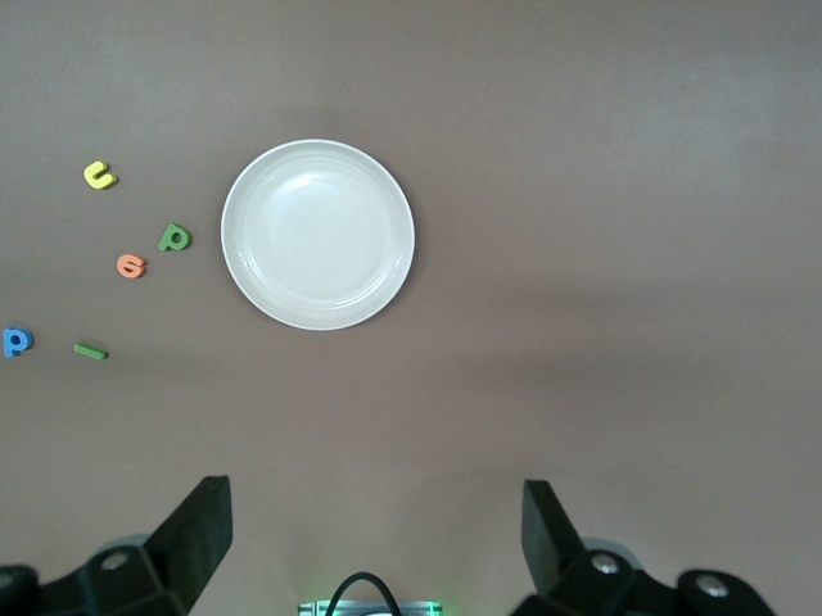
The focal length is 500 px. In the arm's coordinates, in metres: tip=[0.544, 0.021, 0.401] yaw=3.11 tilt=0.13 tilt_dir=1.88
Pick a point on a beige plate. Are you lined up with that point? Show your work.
Beige plate: pixel (317, 234)
Where the gripper would land: (384, 279)
Gap right in the image: about -0.071 m
Gap up in the image: about 0.050 m
Image right, in the arm's axes = (cos(yaw), sin(yaw)) = (cos(3.11), sin(3.11)) = (-1.000, 0.032)
Image up, in the arm's axes = (-sin(yaw), cos(yaw)) = (-0.032, -1.000)
Move = gap right * image right + gap up * image up = -0.071 * (-1.000, 0.032) + 0.050 * (-0.032, -1.000) = (0.069, -0.052) m
Goal = tip + move = (0.544, 0.021) + (0.069, -0.052) = (0.613, -0.031) m
Distance to move = sqrt(0.069^2 + (-0.052)^2) = 0.086 m
Lined up (within 0.02 m)? 0.086 >= 0.02, so no
